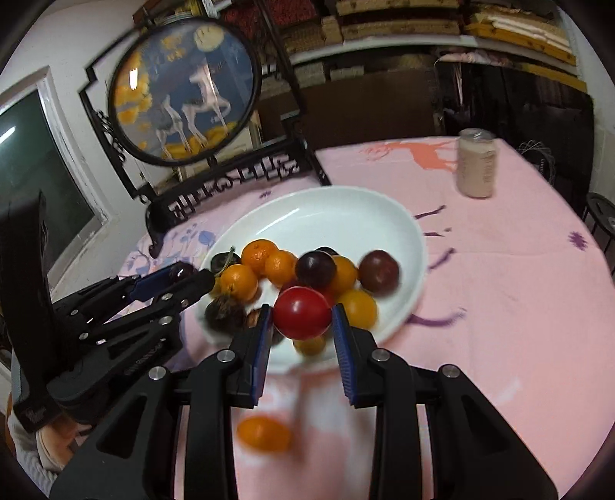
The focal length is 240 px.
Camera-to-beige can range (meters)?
About 0.228 m.
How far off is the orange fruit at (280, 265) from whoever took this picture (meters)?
About 0.234 m.
